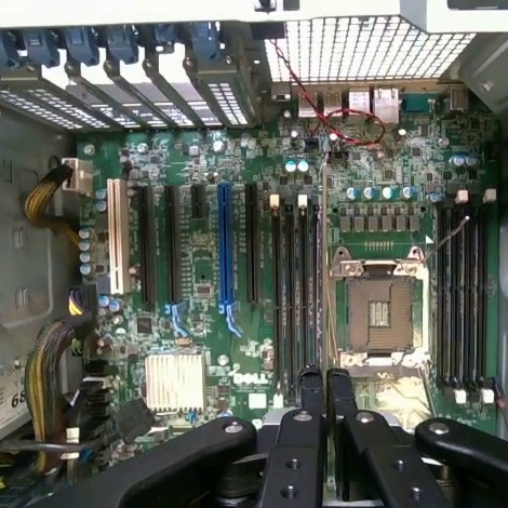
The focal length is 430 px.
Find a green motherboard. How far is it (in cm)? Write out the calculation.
Pixel: (280, 241)
Opposite edges: (98, 295), (496, 264)
Apparent size = √((496 - 98)² + (295 - 264)²) = 399 px
Actual size ≈ 30.8 cm
Distance = focal length × actual size / apparent size = 430 × 30.8 / 399 = 33.2 cm
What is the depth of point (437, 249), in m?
0.322
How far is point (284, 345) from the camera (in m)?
0.329
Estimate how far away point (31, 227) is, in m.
0.284
